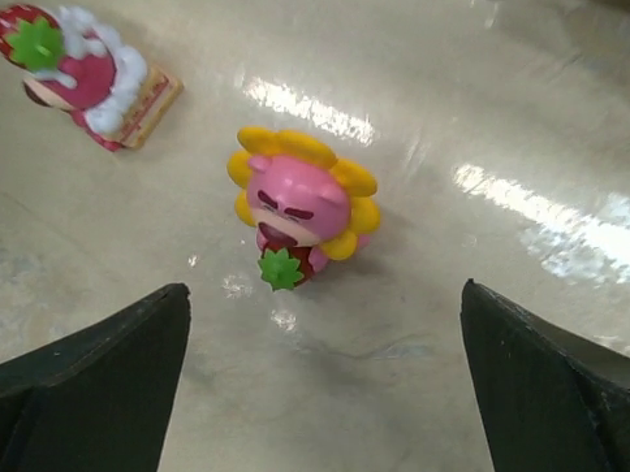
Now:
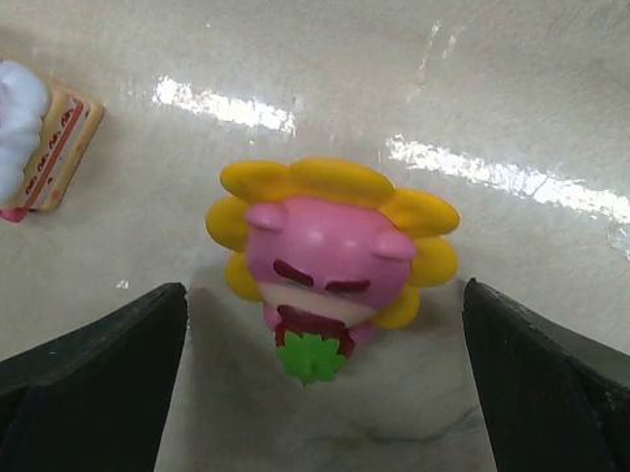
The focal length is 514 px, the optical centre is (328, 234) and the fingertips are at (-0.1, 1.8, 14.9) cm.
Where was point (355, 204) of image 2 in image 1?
[312, 163]
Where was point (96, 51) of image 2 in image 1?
[185, 47]
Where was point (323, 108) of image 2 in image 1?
[329, 108]
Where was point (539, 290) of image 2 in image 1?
[460, 264]
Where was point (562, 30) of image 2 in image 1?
[510, 78]
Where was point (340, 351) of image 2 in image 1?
[299, 269]
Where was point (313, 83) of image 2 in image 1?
[325, 90]
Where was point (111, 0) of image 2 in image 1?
[201, 14]
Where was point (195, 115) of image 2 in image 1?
[242, 99]
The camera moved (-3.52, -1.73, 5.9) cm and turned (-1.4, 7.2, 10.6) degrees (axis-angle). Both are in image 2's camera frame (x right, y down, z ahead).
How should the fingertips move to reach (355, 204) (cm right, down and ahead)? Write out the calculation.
In image 1: (312, 163)
Lens distortion: small
Without the rotation = (312, 163) rotated by (1.4, -7.2, -10.6) degrees = (233, 159)
Disparity in x = 233 - 355 = -122 px
Pixels from centre = 233 - 328 = -95 px
Depth = (focal length * move right - pixels from centre * move ahead) / disparity = (514 * (-3.52) - (-95) * 5.9) / (-122) = (-1809.28 - (-560.5)) / (-122) = -1248.78 / (-122) = 10.2 cm
Right of the camera = (x - centre x) * depth / focal length = (355 - 328) * 10.2 / 514 = 0.5 cm
Down from the camera = (y - centre y) * depth / focal length = (204 - 234) * 10.2 / 514 = -0.6 cm
Offset = (right, down, depth) - fingertips = (0.5, -0.6, 10.2) - (-0.1, 1.8, 14.9) = (0.6, -2.4, -4.7) cm
Between the fingers? no
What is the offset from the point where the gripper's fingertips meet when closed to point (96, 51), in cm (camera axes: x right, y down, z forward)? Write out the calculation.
In image 1: (185, 47)
Lens distortion: small
Without the rotation = (185, 47) rotated by (1.4, -7.2, -10.6) degrees = (75, 61)
Disparity in x = 75 - 96 = -21 px
Pixels from centre = 75 - 328 = -253 px
Depth = (focal length * move right - pixels from centre * move ahead) / disparity = (514 * (-3.52) - (-253) * 5.9) / (-21) = (-1809.28 - (-1492.7)) / (-21) = -316.58 / (-21) = 15.1 cm
Right of the camera = (x - centre x) * depth / focal length = (96 - 328) * 15.1 / 514 = -6.8 cm
Down from the camera = (y - centre y) * depth / focal length = (51 - 234) * 15.1 / 514 = -5.4 cm
Offset = (right, down, depth) - fingertips = (-6.8, -5.4, 15.1) - (-0.1, 1.8, 14.9) = (-6.7, -7.2, 0.2) cm
Between the fingers? no
